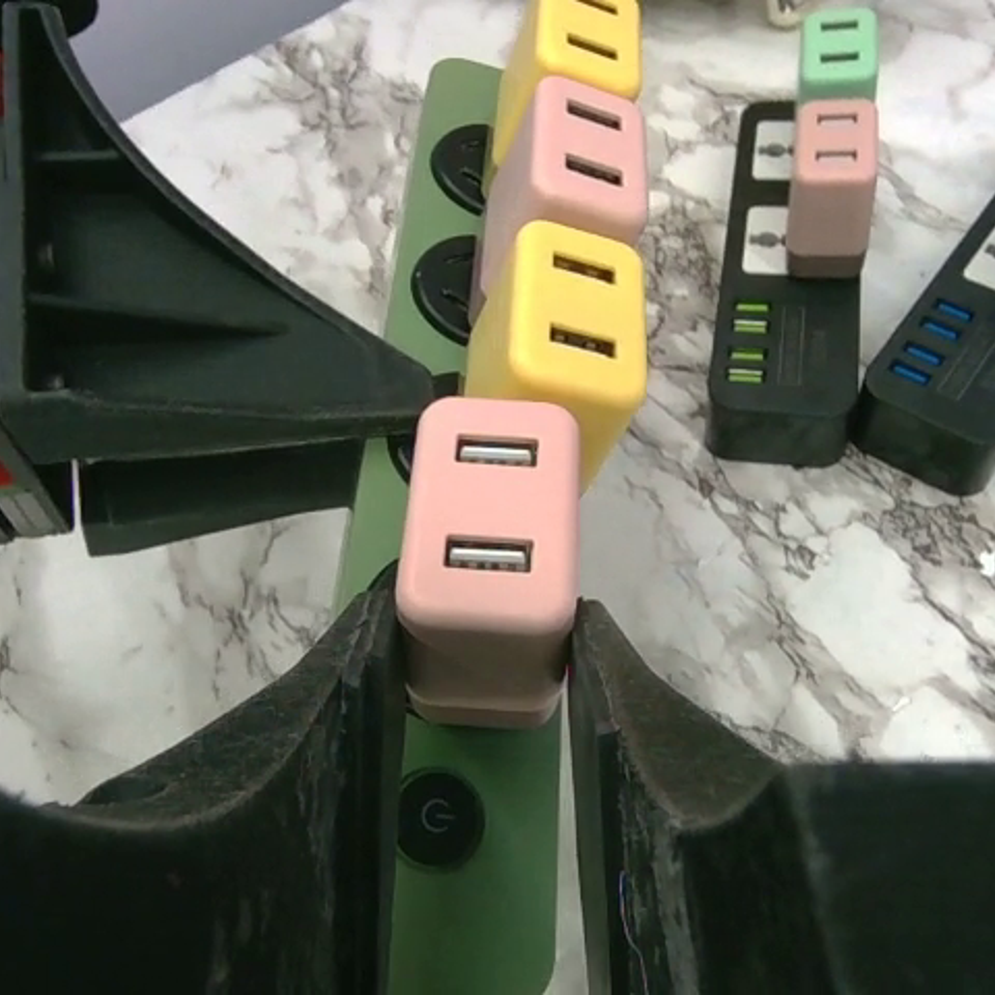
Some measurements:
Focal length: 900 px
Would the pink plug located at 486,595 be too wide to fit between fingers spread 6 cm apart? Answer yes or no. No
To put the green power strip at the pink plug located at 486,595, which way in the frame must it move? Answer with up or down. Up
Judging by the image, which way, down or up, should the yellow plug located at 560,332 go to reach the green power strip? Down
